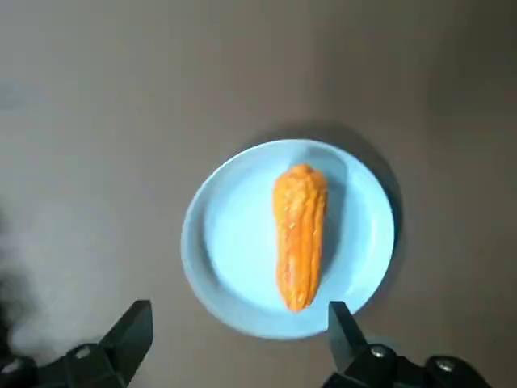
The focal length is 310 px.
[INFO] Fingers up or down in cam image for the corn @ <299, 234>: Up
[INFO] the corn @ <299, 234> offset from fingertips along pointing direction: 92 millimetres
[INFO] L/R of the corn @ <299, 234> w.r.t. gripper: Right
